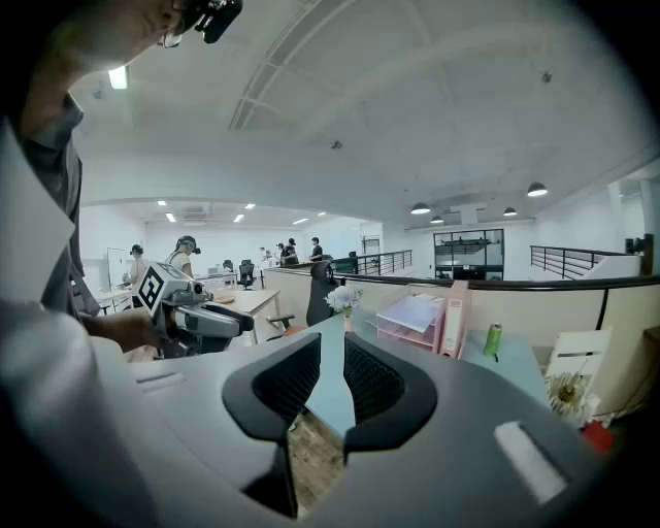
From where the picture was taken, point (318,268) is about 1.32m away.
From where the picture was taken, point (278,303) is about 2.03m away.
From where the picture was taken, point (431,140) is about 2.54m away.
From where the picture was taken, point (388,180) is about 4.17m away.
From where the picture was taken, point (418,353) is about 0.07m away.
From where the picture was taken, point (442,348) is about 0.45m away.
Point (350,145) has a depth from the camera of 2.84m.
